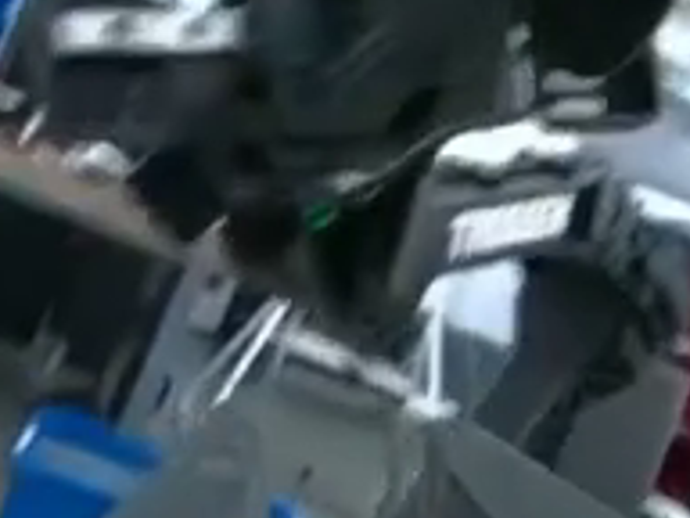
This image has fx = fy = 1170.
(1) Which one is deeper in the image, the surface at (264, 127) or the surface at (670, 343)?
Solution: The surface at (670, 343).
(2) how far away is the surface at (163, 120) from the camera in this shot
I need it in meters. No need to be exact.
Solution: 0.30 m.
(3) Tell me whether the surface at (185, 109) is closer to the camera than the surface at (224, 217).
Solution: Yep.
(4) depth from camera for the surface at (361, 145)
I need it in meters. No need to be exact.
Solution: 0.32 m.
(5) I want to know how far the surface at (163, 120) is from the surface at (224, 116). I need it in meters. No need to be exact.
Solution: 0.03 m.
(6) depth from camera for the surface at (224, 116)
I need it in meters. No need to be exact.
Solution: 0.33 m.
